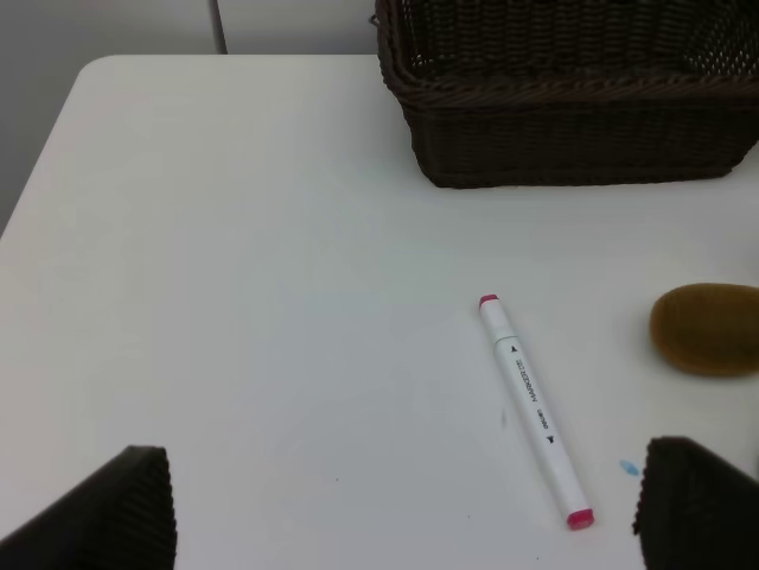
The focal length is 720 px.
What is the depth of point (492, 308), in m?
0.456
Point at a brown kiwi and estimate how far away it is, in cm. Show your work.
Pixel: (705, 323)
Endpoints: (704, 284), (704, 374)
Size in pixels = 374 - 284 = 90 px
True size ≈ 5.6 cm
Distance = focal length * true size / size in pixels = 720 * 5.6 / 90 = 44.8 cm
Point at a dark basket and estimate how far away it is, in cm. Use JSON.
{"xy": [517, 92], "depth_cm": 46.3}
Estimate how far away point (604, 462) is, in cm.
39.8
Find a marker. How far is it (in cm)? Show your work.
Pixel: (525, 391)
Endpoints: (485, 297), (583, 528)
Size in pixels = sqrt((583 - 485)^2 + (528 - 297)^2) = 251 px
True size ≈ 15.2 cm
Distance = focal length * true size / size in pixels = 720 * 15.2 / 251 = 43.6 cm
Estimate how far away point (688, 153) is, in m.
0.530
